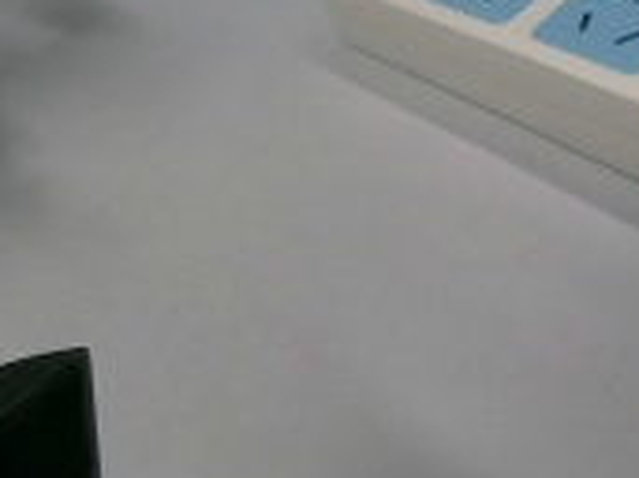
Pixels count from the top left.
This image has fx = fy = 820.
| farther item, the point at <506, 196> vs the point at <128, 311> | the point at <128, 311> |
| which nearer the point at <439, 281> vs the point at <84, 31> | the point at <439, 281> |
| Distance (the point at <84, 31>, the point at <226, 248>) | 17.5 cm |
| the point at <293, 196> range from camera | 24.5 cm |
| straight-line distance the point at <128, 311> to the point at <293, 196> | 5.9 cm |
| depth reading for the point at <226, 248> | 24.2 cm |
| depth to the point at <84, 158> | 30.6 cm |
